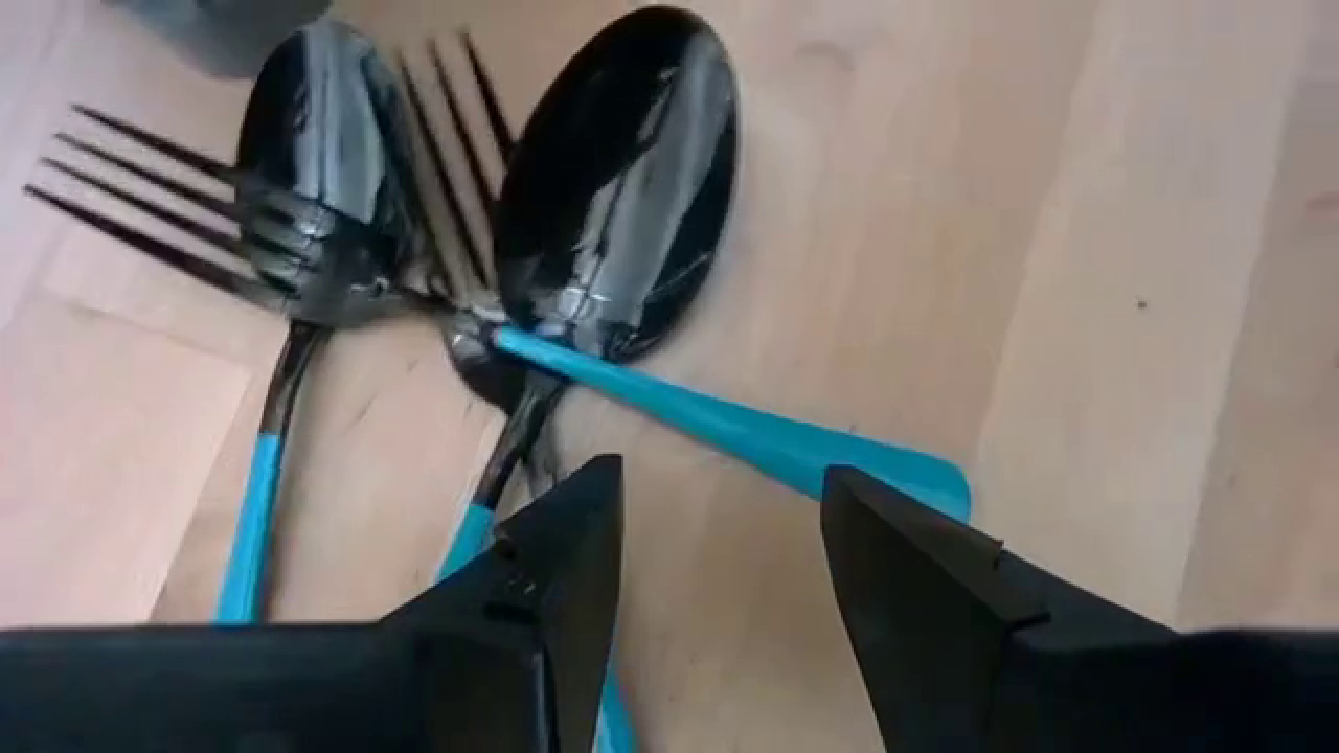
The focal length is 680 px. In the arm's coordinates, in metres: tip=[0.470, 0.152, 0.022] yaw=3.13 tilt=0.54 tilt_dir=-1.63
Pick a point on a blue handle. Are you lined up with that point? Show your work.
Blue handle: pixel (731, 427)
Where the gripper would land: (725, 503)
Error right in the image ≈ 0.001 m
Error up in the image ≈ 0.014 m
Image right, in the arm's axes = (cos(yaw), sin(yaw)) = (cos(3.13), sin(3.13)) = (-1.000, 0.012)
Image up, in the arm's axes = (-sin(yaw), cos(yaw)) = (-0.012, -1.000)
Move = error right · image right + error up · image up = 0.001 · (-1.000, 0.012) + 0.014 · (-0.012, -1.000) = (-0.001, -0.014) m
Goal = tip + move = (0.470, 0.152) + (-0.001, -0.014) = (0.469, 0.138) m
Distance to move = √((-0.001)² + (-0.014)²) = 0.014 m
Lined up (within 0.02 m)? 0.014 < 0.02, so yes
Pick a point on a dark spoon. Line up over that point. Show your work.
Dark spoon: pixel (618, 189)
Where the gripper would land: (725, 503)
Error right in the image ≈ -0.021 m
Error up in the image ≈ 0.051 m
Image right, in the arm's axes = (cos(yaw), sin(yaw)) = (cos(3.13), sin(3.13)) = (-1.000, 0.012)
Image up, in the arm's axes = (-sin(yaw), cos(yaw)) = (-0.012, -1.000)
Move = error right · image right + error up · image up = -0.021 · (-1.000, 0.012) + 0.051 · (-0.012, -1.000) = (0.020, -0.051) m
Goal = tip + move = (0.470, 0.152) + (0.020, -0.051) = (0.490, 0.101) m
Distance to move = √(0.020² + (-0.051)²) = 0.055 m
Lined up to begin with (within 0.02 m)? 0.055 ≥ 0.02, so no
